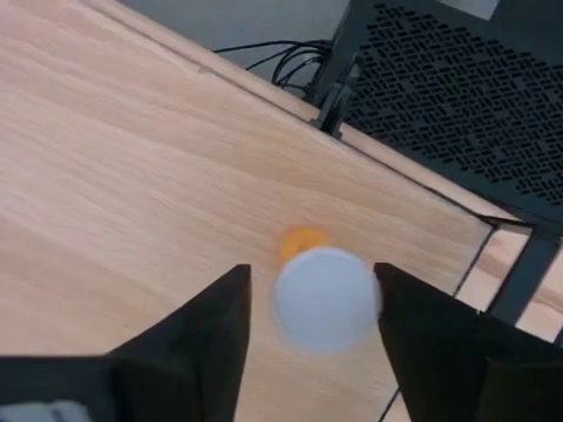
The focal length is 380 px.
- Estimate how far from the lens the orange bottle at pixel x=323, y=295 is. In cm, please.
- about 8.9 centimeters
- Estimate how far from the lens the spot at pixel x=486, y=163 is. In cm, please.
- about 60.2 centimeters
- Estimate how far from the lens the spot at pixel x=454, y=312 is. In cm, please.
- about 7.4 centimeters
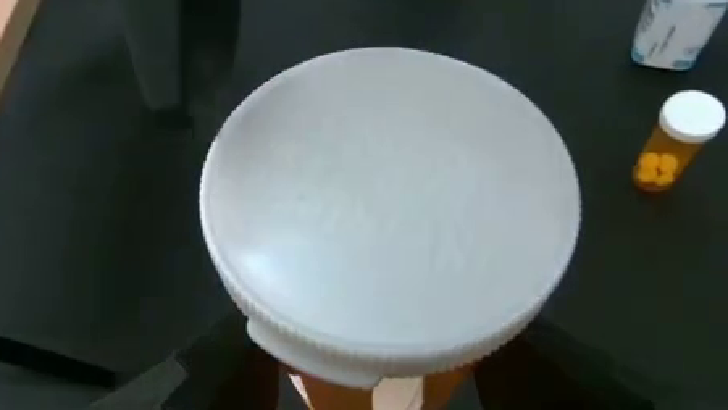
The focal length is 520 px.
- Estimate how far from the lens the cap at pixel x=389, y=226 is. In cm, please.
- about 6.2 centimeters
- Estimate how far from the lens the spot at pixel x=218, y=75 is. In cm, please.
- about 5.9 centimeters
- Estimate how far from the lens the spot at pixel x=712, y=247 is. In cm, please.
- about 29.6 centimeters
